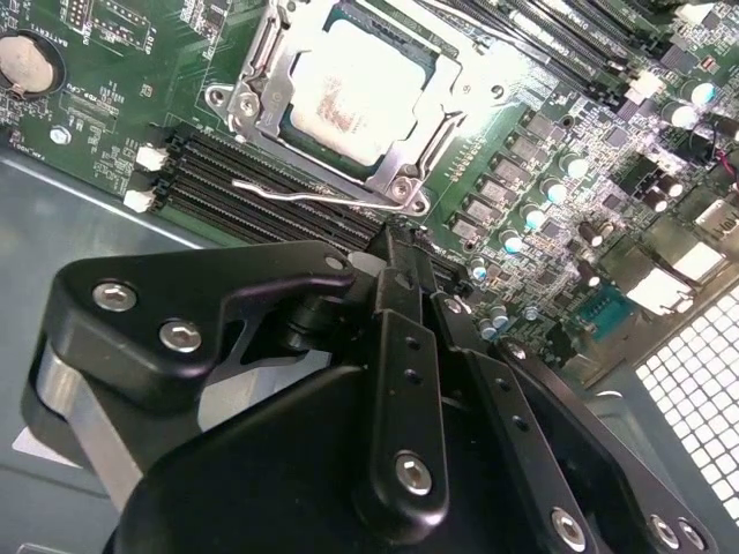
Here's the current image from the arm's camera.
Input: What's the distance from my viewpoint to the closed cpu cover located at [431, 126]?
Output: 17.9 cm
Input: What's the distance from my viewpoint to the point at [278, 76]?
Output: 16.9 cm
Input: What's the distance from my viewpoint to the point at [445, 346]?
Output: 10.8 cm
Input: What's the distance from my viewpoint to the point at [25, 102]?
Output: 18.0 cm
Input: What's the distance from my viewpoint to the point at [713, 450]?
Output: 16.2 cm
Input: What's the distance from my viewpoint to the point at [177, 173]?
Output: 18.9 cm
